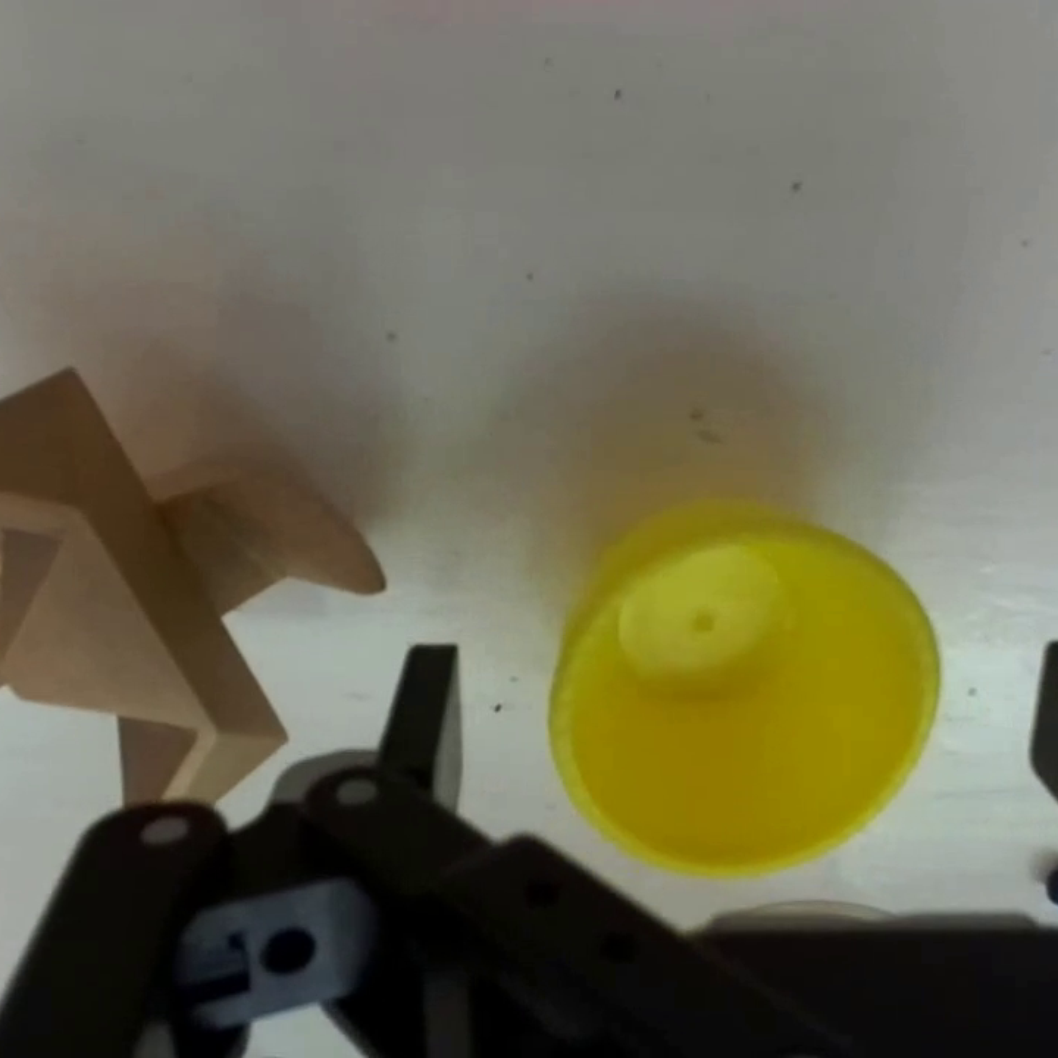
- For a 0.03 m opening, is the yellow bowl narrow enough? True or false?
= False.
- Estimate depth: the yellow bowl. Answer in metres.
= 0.187
